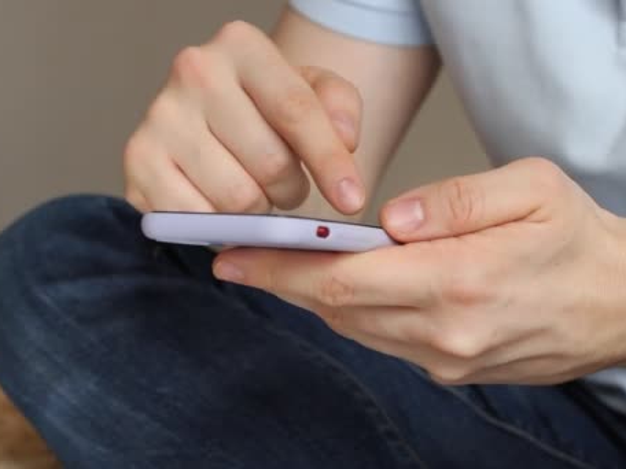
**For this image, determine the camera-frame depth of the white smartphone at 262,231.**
66.5 cm.

